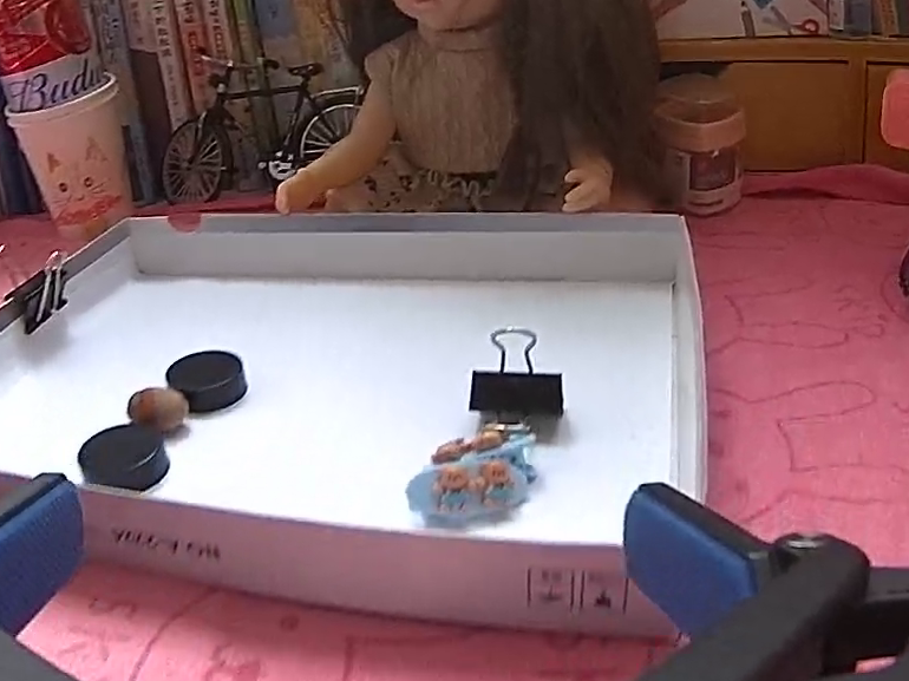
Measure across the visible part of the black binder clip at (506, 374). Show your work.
Physical size ≈ 3.2 cm
Endpoints: (472, 374), (560, 374)
Size in the image = 560 - 472 = 88 px
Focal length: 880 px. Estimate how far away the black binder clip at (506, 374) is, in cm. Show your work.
Distance = focal length · physical size / size in the image = 880 · 3.2 / 88 = 32.0 cm
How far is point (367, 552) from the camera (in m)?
0.23
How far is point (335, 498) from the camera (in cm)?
29.4
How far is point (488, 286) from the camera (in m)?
0.42
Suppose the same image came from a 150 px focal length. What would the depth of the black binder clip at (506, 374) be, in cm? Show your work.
Distance = focal length · physical size / size in the image = 150 · 3.2 / 88 = 5.5 cm
